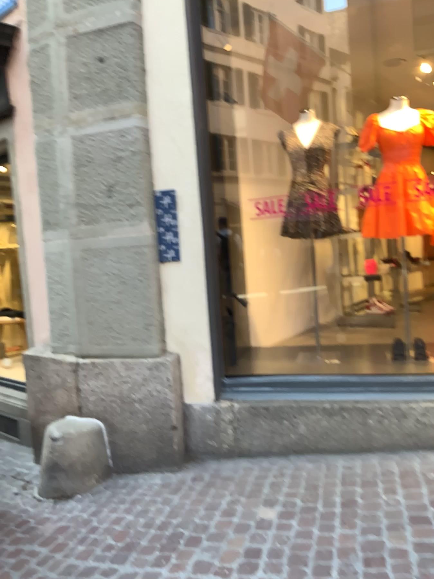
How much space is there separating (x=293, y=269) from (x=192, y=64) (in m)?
2.25

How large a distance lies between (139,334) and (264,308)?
1.60 metres

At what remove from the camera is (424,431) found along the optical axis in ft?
9.90

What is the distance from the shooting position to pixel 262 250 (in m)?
4.48

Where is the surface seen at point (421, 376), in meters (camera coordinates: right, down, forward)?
(1.23, 0.52, 3.10)

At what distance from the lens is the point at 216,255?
3.34 meters

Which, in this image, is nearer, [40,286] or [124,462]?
[124,462]

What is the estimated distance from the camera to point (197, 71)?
3236 mm

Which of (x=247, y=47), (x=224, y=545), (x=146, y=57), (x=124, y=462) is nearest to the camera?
(x=224, y=545)

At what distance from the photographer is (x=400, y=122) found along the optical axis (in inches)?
131

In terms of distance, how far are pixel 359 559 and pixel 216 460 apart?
1.28 metres

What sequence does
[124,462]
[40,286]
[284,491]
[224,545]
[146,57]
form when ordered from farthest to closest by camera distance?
[40,286]
[124,462]
[146,57]
[284,491]
[224,545]

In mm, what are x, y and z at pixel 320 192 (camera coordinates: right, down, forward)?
(711, -665, 3543)

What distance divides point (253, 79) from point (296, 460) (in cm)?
307

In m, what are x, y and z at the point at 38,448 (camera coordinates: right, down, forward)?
(-1.30, 1.16, 3.78)

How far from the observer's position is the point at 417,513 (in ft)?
7.88

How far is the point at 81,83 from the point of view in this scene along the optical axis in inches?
128

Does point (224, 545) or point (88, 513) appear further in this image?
point (88, 513)

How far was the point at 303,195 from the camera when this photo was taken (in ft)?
11.5

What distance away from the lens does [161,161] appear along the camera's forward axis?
323 cm

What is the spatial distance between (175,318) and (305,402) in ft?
3.20

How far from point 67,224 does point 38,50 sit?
3.75ft
